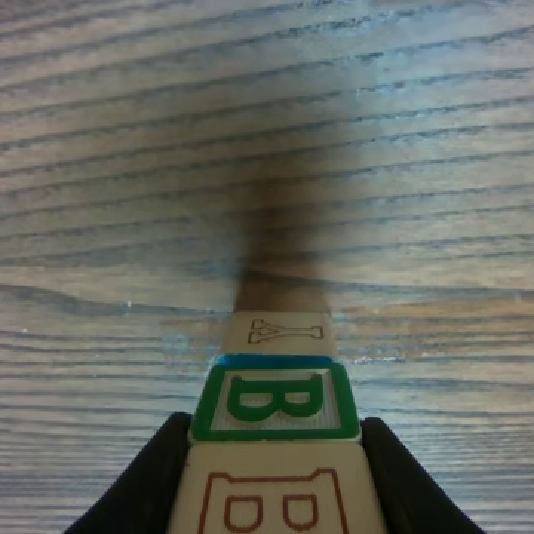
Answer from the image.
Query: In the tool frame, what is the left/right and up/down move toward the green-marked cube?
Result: left by 0.1 centimetres, then up by 0.9 centimetres
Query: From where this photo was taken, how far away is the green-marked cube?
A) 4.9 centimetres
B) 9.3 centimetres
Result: B
